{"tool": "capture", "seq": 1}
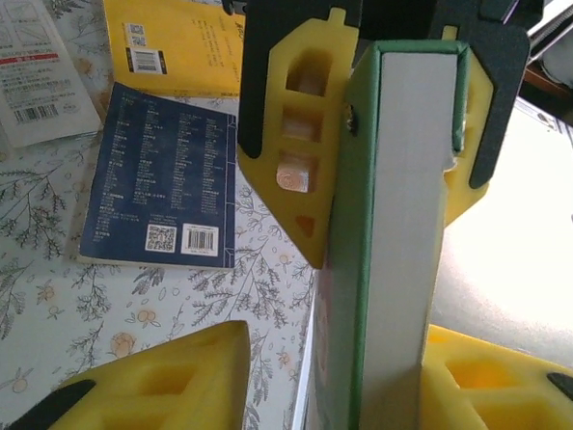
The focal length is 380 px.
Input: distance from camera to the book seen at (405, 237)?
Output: 0.064 m
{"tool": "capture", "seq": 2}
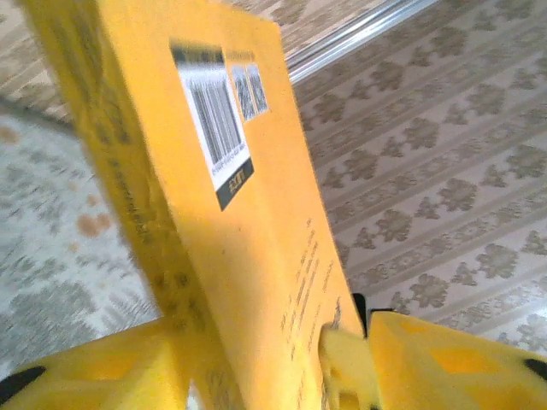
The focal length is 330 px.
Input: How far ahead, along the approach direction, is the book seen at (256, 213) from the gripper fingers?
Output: 0.037 m
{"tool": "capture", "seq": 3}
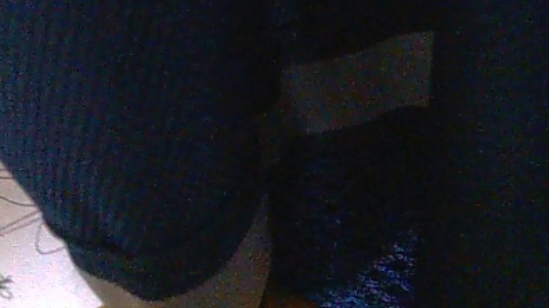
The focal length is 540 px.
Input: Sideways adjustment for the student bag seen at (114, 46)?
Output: left by 0.010 m
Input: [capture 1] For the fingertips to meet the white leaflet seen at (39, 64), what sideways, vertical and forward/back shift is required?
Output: left by 0.272 m / up by 0.032 m / forward by 0.317 m
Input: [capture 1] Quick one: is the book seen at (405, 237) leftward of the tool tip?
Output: no
